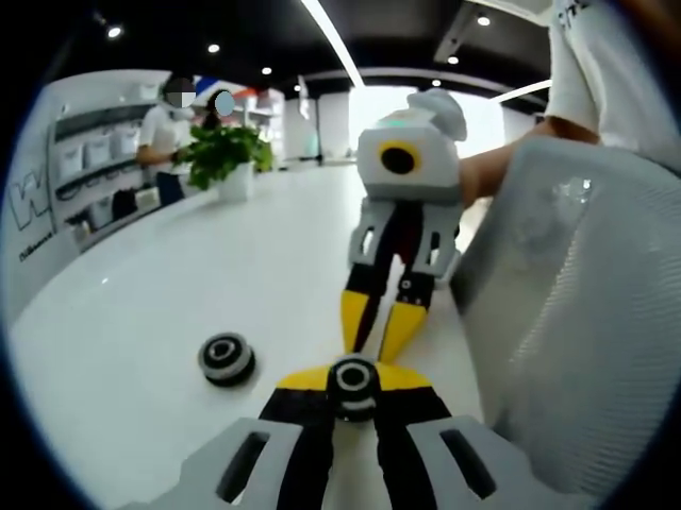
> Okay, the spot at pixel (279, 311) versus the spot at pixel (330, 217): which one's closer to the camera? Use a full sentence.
For the spot at pixel (279, 311) versus the spot at pixel (330, 217), closer to the camera is the spot at pixel (279, 311).
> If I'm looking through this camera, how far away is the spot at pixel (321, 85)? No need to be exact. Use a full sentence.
Looking through the camera, the spot at pixel (321, 85) is about 4047 mm away.
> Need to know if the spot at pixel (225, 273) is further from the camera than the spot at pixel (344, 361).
yep
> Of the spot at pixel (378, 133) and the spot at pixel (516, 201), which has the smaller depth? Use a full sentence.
From the camera's viewpoint, the closer of the spot at pixel (378, 133) and the spot at pixel (516, 201) is the spot at pixel (378, 133).
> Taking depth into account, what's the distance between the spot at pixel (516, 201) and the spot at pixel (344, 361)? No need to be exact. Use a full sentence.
The spot at pixel (516, 201) and the spot at pixel (344, 361) sit about 212 mm from each other.
